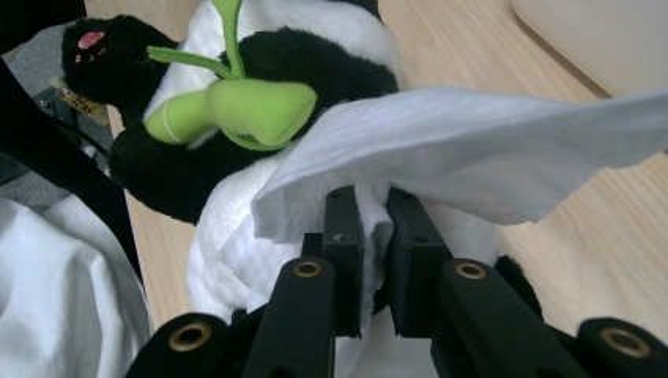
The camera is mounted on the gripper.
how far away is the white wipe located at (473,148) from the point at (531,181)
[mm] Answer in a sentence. The point at (531,181) and the white wipe located at (473,148) sit about 21 mm from each other.
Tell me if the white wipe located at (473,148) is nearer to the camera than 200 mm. Yep.
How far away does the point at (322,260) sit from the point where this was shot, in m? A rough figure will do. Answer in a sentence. The depth of the point at (322,260) is 0.07 m.
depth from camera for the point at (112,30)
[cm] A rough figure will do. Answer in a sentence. The distance from the camera to the point at (112,30) is 16 cm.
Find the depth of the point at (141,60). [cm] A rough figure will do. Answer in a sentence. From the lens, the point at (141,60) is about 16 cm away.
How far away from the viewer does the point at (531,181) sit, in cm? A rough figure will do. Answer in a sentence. The point at (531,181) lies at roughly 9 cm from the camera.
